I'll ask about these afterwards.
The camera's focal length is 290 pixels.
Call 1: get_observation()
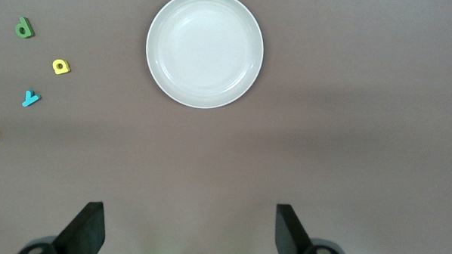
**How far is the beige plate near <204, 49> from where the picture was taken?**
51.4 centimetres.

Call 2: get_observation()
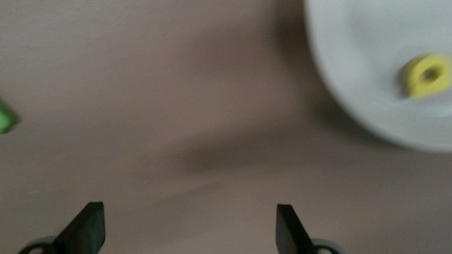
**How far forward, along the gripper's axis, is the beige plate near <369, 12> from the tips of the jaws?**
2.6 centimetres.

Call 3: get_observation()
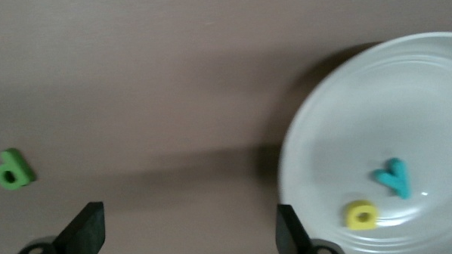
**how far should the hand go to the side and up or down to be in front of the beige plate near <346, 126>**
Right: 11.6 centimetres; up: 3.5 centimetres.

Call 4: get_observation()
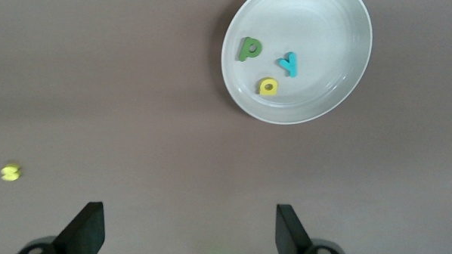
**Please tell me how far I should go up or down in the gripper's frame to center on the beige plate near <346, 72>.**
Up: 7.4 centimetres.

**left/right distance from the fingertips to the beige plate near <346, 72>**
Right: 20.0 centimetres.

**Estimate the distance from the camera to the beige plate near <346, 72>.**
40.5 centimetres.

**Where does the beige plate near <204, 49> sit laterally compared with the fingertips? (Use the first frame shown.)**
Right: 0.2 centimetres.

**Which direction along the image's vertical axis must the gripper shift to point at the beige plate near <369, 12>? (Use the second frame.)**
Up.

